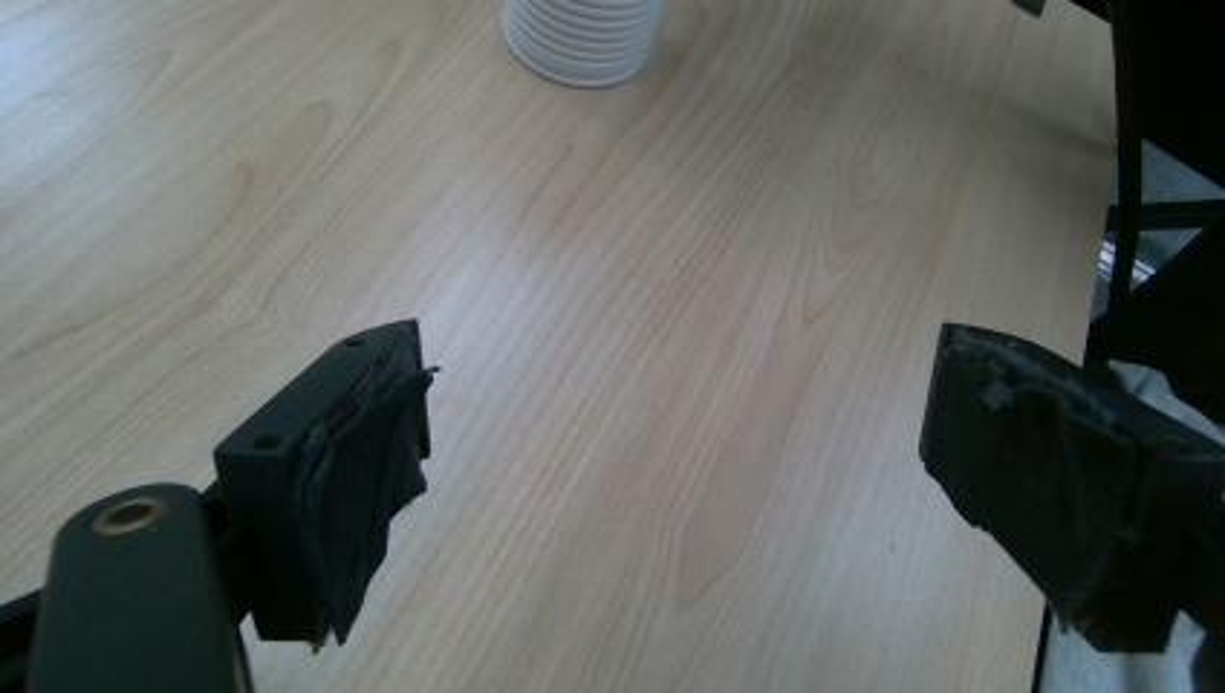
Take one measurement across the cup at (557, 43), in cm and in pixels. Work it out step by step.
True size ≈ 6.7 cm
Edges: (507, 43), (651, 43)
Size in the image = 651 - 507 = 144 px
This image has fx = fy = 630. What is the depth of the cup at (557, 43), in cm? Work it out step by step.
Distance = focal length × true size / size in the image = 630 × 6.7 / 144 = 29.3 cm
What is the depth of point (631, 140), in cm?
28.9
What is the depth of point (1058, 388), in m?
0.071
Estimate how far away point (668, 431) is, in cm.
23.3
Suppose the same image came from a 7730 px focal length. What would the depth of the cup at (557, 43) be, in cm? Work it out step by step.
Distance = focal length × true size / size in the image = 7730 × 6.7 / 144 = 359.7 cm
